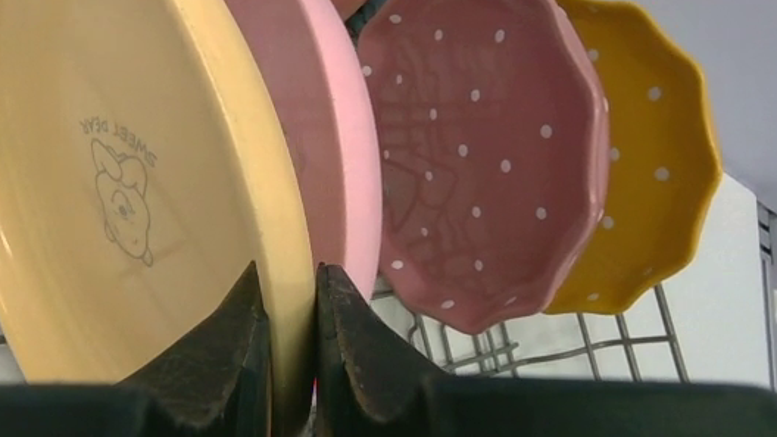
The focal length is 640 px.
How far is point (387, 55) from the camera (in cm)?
39.5
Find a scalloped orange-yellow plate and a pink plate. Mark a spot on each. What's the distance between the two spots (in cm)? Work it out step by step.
Scalloped orange-yellow plate: at (662, 141), depth ~ 34.4 cm
Pink plate: at (490, 108), depth ~ 32.8 cm
Difference across the image ~ 10.0 cm
Depth difference = 34.4 - 32.8 = 1.6 cm
Distance = sqrt(difference across the image**2 + depth difference**2) = sqrt(10.0**2 + 1.6**2) = 10.1 cm
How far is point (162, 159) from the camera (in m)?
0.173
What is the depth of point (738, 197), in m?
0.703
